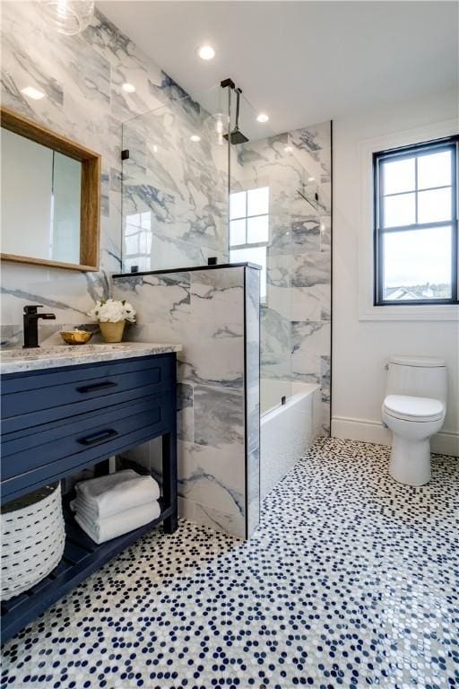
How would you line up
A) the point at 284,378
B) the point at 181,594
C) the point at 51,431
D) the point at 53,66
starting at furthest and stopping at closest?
the point at 284,378, the point at 53,66, the point at 181,594, the point at 51,431

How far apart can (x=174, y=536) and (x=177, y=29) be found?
287 cm

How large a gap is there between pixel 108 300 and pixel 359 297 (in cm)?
207

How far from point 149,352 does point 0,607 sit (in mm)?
961

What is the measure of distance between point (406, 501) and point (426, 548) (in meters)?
0.43

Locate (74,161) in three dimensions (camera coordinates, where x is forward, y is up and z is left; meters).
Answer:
(1.78, 0.96, 0.81)

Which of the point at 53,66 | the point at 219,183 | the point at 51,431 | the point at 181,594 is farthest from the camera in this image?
the point at 219,183

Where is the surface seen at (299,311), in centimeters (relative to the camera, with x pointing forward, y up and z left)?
(314, 30, -65)

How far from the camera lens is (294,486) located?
2.14 m

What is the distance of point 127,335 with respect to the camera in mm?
1954

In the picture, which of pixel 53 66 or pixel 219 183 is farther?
pixel 219 183

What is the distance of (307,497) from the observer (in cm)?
201

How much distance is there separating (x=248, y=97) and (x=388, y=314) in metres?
2.06

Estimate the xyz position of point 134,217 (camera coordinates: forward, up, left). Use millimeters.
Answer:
(2141, 800, 597)

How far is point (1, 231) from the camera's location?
146 centimetres

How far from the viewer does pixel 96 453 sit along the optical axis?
4.10 feet

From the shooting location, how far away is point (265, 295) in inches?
91.6

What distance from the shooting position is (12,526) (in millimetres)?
1121

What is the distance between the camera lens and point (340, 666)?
1.03m

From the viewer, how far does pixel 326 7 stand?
75.0 inches

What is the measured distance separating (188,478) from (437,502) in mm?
1431

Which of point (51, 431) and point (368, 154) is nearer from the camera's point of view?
point (51, 431)

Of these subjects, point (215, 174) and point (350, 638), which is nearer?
point (350, 638)
